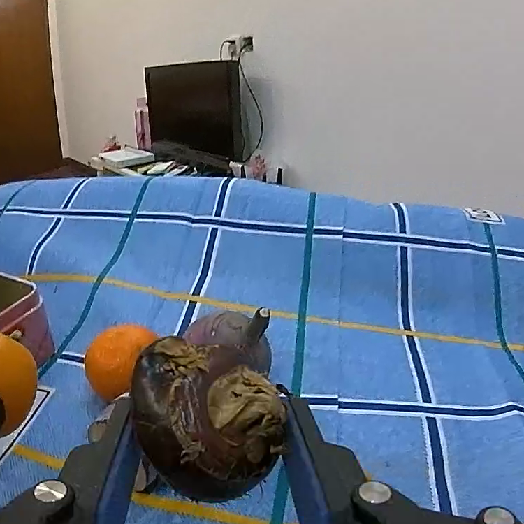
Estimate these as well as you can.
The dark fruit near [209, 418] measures 0.04 m across.
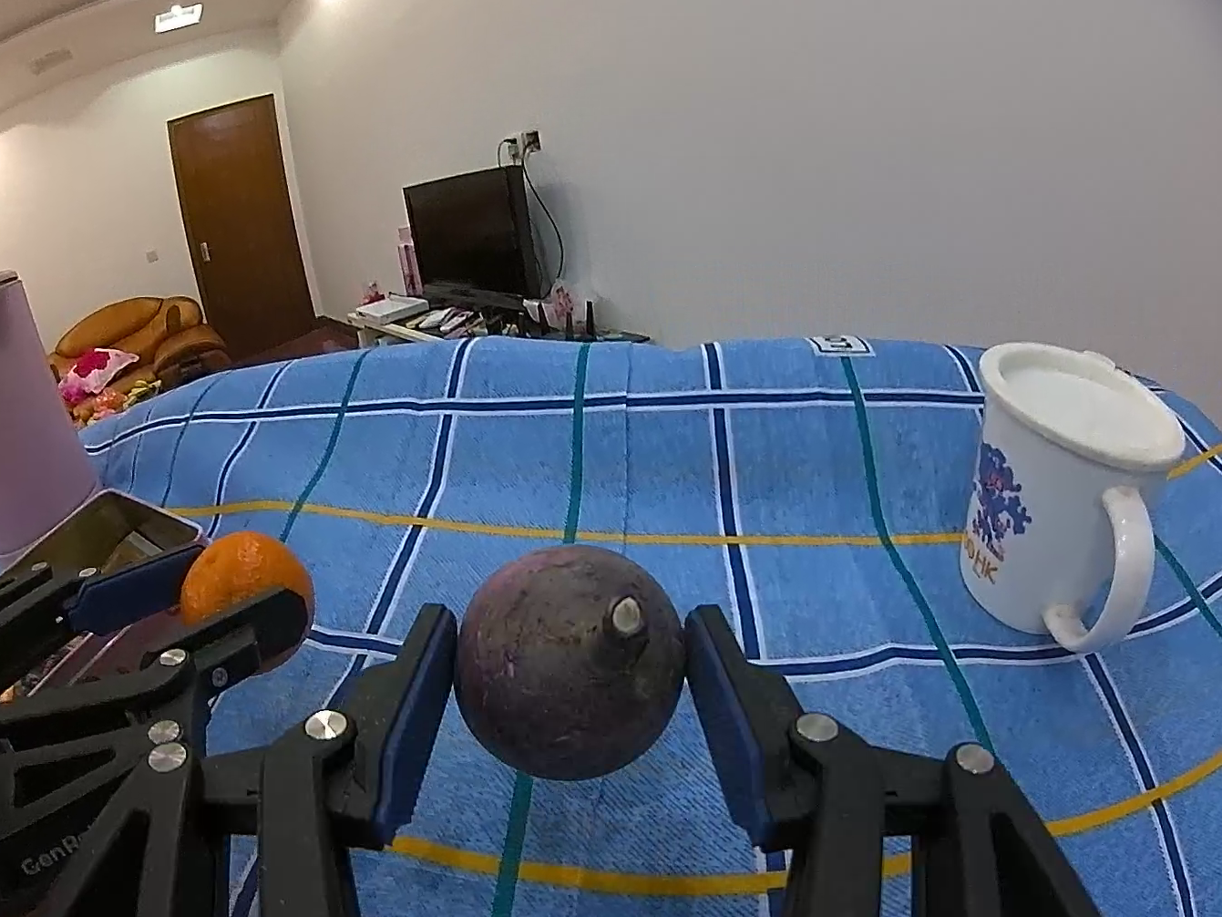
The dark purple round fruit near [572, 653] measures 0.04 m across.
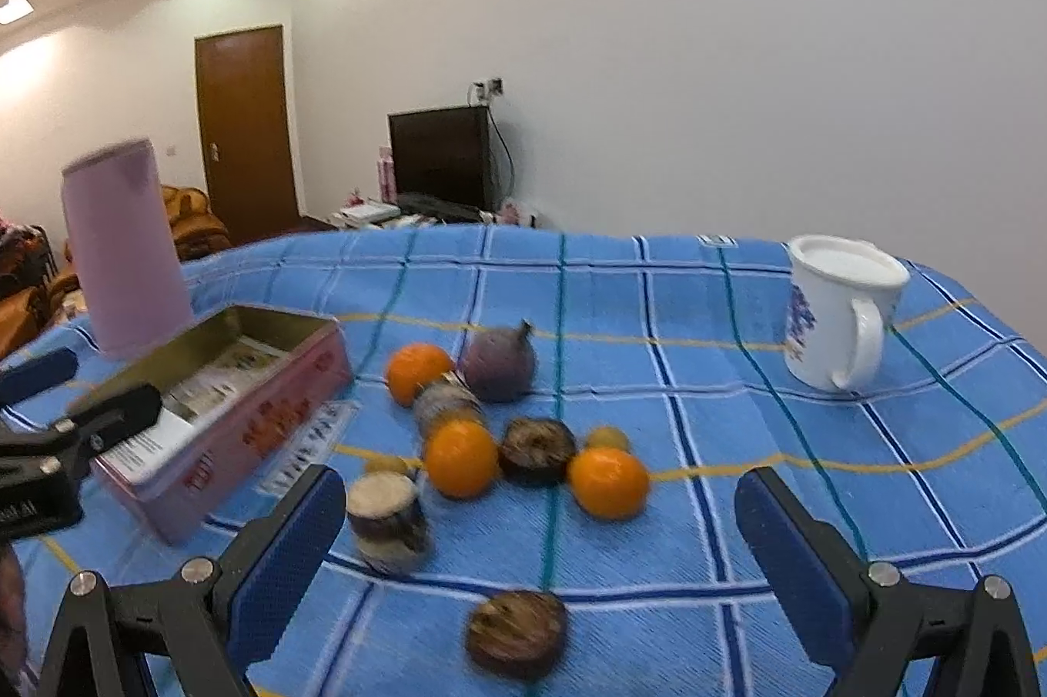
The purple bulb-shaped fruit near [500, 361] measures 0.05 m across.
